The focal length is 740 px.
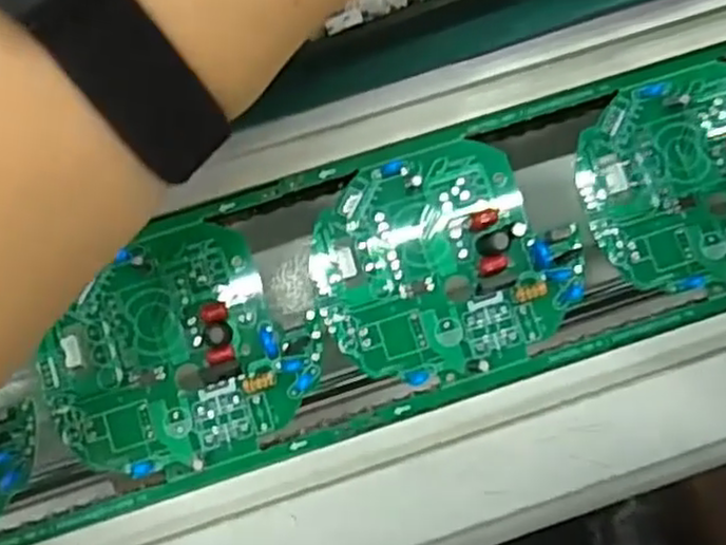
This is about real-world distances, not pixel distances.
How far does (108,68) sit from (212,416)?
0.155 metres

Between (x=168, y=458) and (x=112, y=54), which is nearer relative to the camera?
(x=112, y=54)

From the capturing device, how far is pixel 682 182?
28.5 centimetres

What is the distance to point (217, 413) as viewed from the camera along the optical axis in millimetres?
267

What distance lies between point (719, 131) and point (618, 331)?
3.40 inches

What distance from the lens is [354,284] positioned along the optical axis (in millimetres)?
273

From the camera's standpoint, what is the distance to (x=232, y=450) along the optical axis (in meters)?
0.266

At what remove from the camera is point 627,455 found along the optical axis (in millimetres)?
264

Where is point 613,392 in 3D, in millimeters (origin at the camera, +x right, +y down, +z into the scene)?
(87, 41, 269)

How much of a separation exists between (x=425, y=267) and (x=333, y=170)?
0.050m

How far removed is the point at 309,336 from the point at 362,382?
26 millimetres

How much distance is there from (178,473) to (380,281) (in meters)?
0.099

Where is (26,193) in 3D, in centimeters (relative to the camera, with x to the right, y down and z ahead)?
(-6.7, -1.6, 14.4)

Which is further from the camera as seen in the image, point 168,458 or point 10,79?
point 168,458

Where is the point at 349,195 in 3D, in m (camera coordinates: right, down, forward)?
(-0.005, -0.029, 0.276)

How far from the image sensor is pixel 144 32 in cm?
14.7

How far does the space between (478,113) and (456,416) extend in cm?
11.2

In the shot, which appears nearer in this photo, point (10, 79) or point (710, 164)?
point (10, 79)

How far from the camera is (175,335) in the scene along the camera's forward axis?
26.7 centimetres

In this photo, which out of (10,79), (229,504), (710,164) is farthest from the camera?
(710,164)

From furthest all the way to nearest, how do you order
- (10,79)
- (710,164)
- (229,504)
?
1. (710,164)
2. (229,504)
3. (10,79)

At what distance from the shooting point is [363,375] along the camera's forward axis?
0.896 ft

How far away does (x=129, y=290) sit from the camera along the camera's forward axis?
10.54 inches
